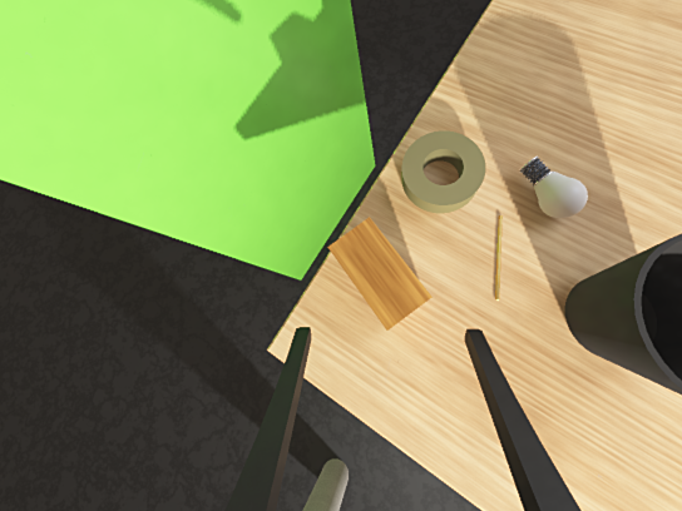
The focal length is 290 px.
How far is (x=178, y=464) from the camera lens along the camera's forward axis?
1104 mm

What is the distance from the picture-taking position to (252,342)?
1135mm

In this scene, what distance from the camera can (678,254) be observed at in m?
0.150

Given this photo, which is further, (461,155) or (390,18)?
(390,18)

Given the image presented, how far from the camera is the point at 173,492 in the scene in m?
1.088

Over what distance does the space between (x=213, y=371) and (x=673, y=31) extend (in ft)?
4.427

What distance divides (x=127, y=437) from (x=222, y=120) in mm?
1277

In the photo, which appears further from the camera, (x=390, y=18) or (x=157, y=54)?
(x=390, y=18)

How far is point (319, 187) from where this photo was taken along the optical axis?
85.5 cm

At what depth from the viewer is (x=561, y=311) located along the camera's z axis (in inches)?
8.07

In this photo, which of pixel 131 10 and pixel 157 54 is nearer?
pixel 131 10

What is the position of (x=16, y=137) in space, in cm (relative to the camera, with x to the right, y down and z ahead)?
(-29.9, -11.1, 28.9)

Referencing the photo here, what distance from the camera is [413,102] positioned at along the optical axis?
120.0 cm

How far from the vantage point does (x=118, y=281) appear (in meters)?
1.302

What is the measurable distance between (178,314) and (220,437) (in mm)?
483

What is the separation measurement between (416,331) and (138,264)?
1.409 metres

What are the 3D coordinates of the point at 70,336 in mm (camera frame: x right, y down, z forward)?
(-1102, 328, 1293)

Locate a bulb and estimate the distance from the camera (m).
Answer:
(556,189), 0.196 m

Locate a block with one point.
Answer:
(379, 273)
